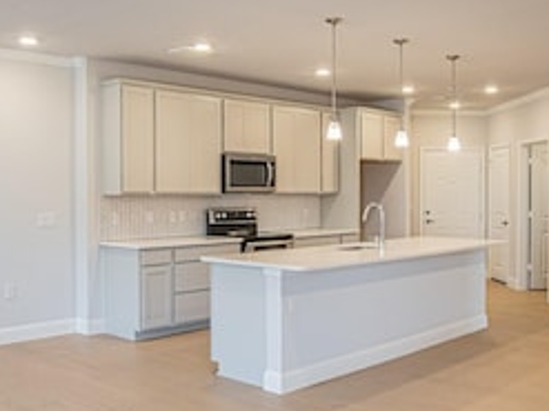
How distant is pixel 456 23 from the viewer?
5123 millimetres

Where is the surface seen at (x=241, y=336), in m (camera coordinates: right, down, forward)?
(-0.24, 0.93, 4.99)

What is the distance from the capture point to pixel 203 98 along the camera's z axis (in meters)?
7.12

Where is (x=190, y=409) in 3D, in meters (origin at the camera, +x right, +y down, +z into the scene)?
(-0.53, 1.27, 4.37)

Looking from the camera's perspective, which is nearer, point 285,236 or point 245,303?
point 245,303

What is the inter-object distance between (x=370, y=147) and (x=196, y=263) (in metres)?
3.23

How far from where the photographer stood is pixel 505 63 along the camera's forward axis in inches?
266

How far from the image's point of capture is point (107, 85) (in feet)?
21.6

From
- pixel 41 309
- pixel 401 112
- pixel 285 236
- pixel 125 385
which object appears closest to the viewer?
pixel 125 385

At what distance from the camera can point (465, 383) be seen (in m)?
4.99

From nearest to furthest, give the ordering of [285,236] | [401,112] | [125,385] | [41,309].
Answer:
[125,385] → [41,309] → [285,236] → [401,112]

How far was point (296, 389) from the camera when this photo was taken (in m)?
4.78

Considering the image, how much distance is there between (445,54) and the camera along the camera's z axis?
6.30 metres

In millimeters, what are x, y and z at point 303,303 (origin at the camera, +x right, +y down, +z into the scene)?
(196, 678, 4879)

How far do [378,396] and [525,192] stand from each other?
234 inches

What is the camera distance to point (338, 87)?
8412mm

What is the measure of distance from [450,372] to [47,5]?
387 centimetres

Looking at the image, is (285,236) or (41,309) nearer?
(41,309)

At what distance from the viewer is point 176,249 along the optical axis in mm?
6530

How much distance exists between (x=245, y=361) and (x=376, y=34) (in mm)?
2679

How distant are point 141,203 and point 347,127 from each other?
10.1ft

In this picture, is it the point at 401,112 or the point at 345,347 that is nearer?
the point at 345,347

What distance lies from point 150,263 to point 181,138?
1329 mm
